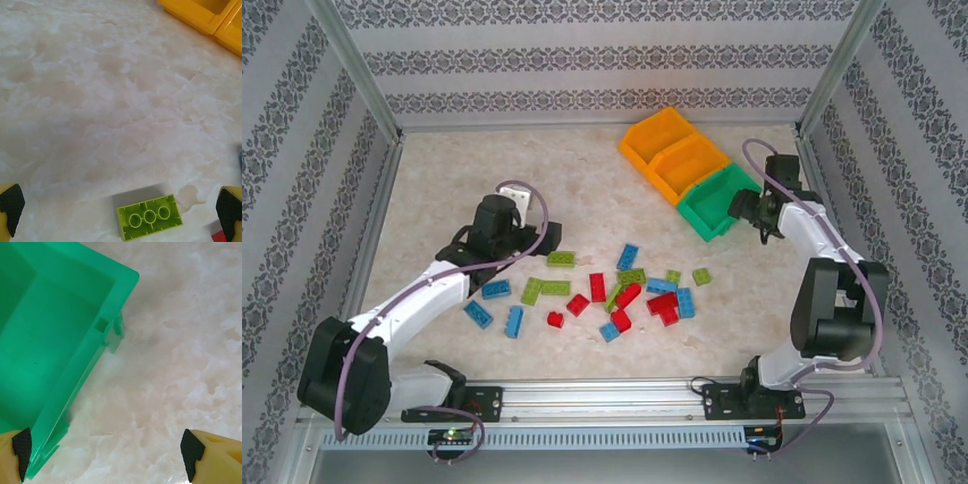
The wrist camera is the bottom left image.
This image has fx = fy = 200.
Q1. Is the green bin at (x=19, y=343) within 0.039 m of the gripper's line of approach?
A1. No

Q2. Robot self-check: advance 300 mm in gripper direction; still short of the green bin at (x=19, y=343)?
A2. No

